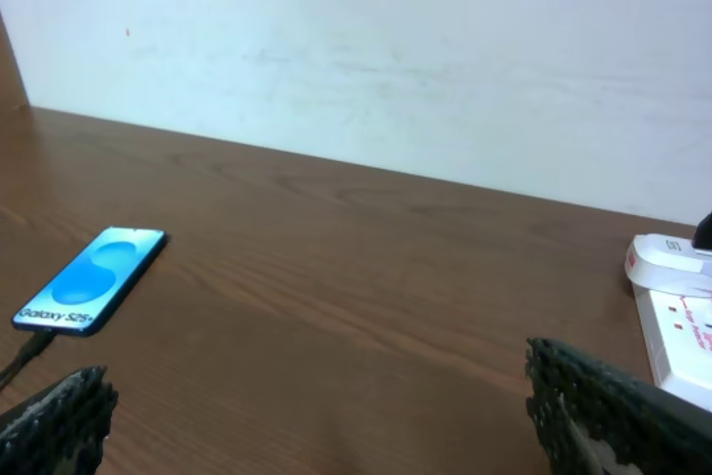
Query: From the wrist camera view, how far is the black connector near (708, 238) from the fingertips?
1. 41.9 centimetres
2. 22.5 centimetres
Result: 1
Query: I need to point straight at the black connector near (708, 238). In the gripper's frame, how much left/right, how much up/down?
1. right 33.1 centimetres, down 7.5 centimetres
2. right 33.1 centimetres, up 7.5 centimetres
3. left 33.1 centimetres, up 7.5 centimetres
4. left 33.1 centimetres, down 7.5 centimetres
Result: 1
